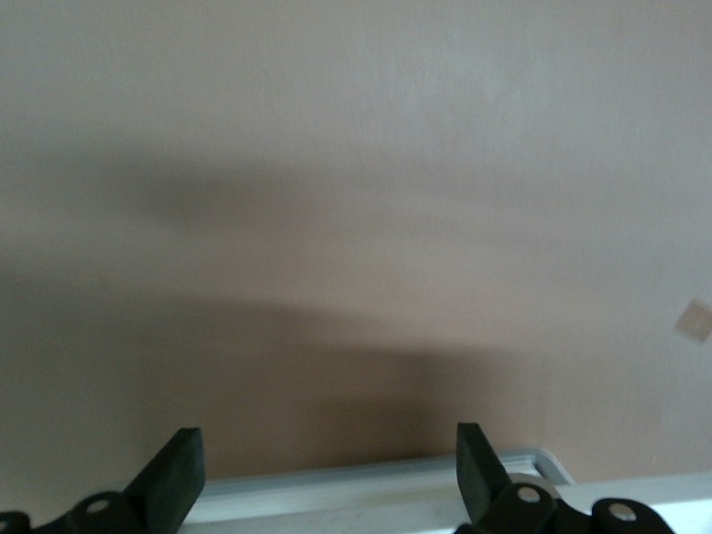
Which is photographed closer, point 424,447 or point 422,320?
point 422,320

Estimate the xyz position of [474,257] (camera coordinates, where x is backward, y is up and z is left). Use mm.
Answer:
(-265, 9, -71)

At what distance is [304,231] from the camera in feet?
0.820

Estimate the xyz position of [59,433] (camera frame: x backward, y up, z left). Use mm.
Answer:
(-274, -103, 192)

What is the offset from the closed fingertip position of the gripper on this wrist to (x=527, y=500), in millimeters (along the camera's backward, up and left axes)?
(63, 8, -50)

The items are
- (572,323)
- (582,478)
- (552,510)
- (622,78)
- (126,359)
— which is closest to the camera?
(552,510)

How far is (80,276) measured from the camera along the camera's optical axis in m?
0.245

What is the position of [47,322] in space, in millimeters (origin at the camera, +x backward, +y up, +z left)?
(-251, -30, 184)

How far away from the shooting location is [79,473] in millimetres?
284

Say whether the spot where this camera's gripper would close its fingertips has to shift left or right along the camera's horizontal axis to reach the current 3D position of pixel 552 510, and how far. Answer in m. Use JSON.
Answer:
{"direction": "right", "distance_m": 0.055}

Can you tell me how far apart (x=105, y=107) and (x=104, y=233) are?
0.067 metres

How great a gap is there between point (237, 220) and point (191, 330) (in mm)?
75

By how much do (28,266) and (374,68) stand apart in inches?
8.71

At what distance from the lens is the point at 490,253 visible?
265 mm

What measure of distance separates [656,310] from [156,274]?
32.2 cm

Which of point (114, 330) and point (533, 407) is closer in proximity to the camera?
point (114, 330)

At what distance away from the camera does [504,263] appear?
0.268m

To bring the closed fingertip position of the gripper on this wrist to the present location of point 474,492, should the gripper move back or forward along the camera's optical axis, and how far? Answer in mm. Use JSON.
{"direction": "back", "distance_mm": 39}

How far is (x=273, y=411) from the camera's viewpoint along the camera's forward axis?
28.4 cm

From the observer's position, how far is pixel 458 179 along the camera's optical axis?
0.818ft

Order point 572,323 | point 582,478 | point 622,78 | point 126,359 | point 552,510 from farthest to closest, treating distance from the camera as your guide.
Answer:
point 582,478, point 572,323, point 126,359, point 622,78, point 552,510

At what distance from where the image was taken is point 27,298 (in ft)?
0.807

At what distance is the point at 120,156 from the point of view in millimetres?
228

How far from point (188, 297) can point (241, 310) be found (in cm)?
3.2

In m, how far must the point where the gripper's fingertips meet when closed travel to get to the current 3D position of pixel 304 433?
0.138

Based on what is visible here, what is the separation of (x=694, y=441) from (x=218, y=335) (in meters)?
0.359
